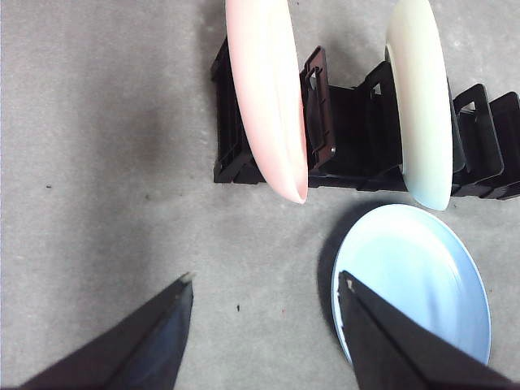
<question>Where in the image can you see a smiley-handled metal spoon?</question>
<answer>Smiley-handled metal spoon not visible.</answer>
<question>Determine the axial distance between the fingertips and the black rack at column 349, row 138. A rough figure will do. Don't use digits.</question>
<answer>Thirty-one centimetres.</answer>
